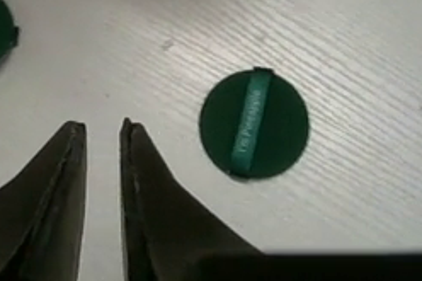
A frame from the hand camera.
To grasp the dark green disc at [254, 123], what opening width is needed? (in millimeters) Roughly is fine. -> 51 millimetres
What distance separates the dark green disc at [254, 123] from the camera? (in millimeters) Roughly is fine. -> 314 millimetres
